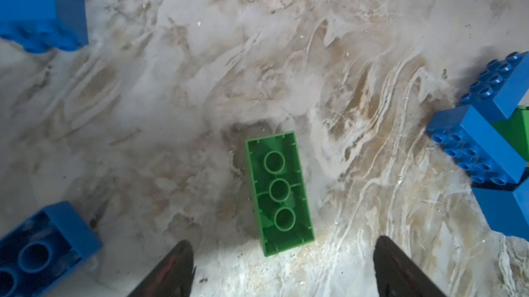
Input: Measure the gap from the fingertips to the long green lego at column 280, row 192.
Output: About 2.2 inches
